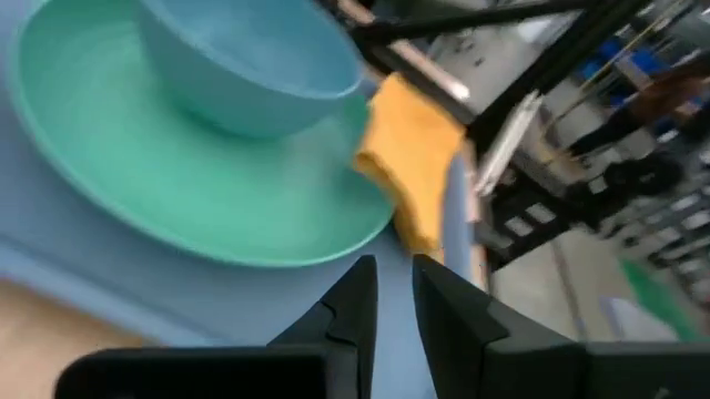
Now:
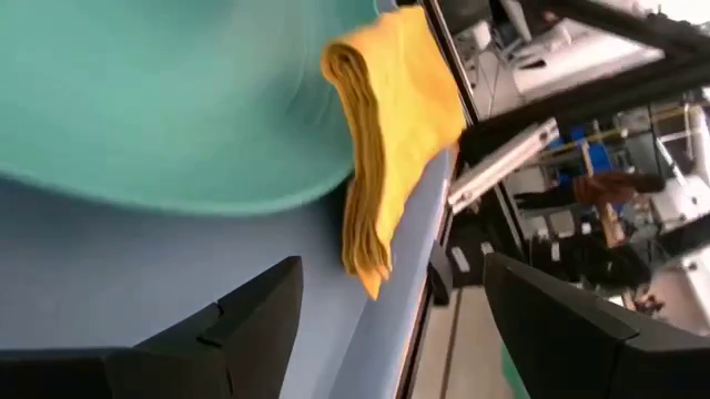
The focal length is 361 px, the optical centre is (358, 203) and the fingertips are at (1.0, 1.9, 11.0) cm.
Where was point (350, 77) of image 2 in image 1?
[370, 165]
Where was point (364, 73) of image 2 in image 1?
[378, 159]
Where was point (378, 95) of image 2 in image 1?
[390, 164]
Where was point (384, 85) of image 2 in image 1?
[391, 152]
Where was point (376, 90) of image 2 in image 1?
[388, 162]
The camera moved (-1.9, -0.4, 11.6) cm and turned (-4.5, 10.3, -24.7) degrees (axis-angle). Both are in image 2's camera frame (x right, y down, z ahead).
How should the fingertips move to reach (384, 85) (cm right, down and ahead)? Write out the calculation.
Same point in image 1: (391, 152)
Lens distortion: small
With the camera's turn undone = (391, 152) rotated by (4.5, -10.3, 24.7) degrees = (352, 129)
Disparity in y = 129 − 85 = 44 px
Pixels from centre = 129 − 203 = -74 px
Depth = (focal length × move down − pixels from centre × move ahead) ÷ disparity = (361 × (-0.4) − (-74) × 11.6) ÷ 44 = (-144.4 − (-858.4)) ÷ 44 = 714 ÷ 44 = 16.2 cm
Right of the camera = (x − centre x) × depth ÷ focal length = (384 − 358) × 16.2 ÷ 361 = 1.2 cm
Down from the camera = (y − centre y) × depth ÷ focal length = (85 − 203) × 16.2 ÷ 361 = -5.3 cm
Offset = (right, down, depth) − fingertips = (1.2, -5.3, 16.2) − (1.0, 1.9, 11.0) = (0.2, -7.2, 5.2) cm
Between the fingers? no
